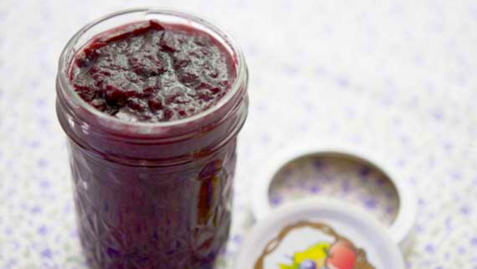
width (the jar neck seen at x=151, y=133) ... 67 mm.
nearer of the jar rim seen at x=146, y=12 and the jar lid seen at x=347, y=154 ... The jar rim.
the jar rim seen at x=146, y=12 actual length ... 69 mm.
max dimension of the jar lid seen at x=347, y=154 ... 72 mm.
